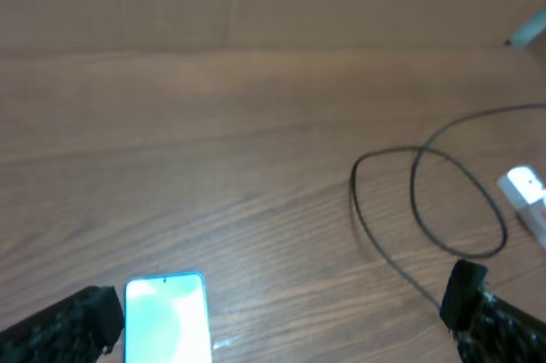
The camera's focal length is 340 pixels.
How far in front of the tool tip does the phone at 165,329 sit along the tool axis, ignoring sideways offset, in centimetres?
about 14.9 centimetres
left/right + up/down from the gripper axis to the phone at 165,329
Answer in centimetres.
left 9.7 centimetres, then down 18.4 centimetres
